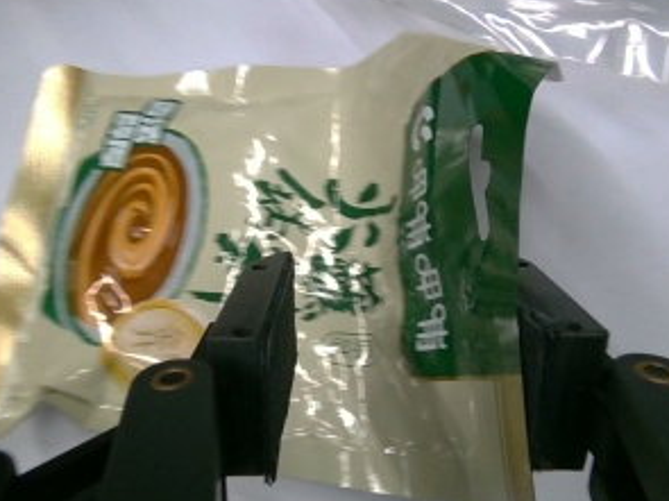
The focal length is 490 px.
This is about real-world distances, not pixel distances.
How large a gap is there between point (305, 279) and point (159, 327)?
0.136 ft

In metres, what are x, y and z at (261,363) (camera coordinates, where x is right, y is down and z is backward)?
(-0.011, 0.017, -0.072)

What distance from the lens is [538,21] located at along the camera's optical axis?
0.464ft

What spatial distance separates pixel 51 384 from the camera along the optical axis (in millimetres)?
133

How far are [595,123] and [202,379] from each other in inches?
5.43

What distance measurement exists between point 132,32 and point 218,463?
189 mm

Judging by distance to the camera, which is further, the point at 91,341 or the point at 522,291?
the point at 91,341

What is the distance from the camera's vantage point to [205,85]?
0.582 ft

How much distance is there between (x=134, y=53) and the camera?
0.629ft

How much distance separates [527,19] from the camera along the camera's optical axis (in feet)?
0.47

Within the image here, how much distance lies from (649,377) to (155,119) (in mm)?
154

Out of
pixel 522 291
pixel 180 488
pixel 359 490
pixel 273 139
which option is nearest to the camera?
pixel 180 488

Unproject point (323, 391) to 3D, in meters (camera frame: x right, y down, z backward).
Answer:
(-0.003, 0.039, -0.137)

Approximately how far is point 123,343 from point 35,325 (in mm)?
31

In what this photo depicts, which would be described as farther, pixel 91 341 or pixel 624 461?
pixel 91 341

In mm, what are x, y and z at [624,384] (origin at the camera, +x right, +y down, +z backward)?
(37, 17, -62)

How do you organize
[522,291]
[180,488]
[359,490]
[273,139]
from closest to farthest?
[180,488] → [522,291] → [359,490] → [273,139]

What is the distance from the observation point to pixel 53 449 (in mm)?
147

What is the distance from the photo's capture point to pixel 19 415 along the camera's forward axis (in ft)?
0.44

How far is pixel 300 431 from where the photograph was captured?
5.32 inches

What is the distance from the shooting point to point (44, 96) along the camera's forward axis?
176 millimetres

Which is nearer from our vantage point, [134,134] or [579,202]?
[579,202]

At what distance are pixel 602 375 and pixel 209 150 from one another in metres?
0.12
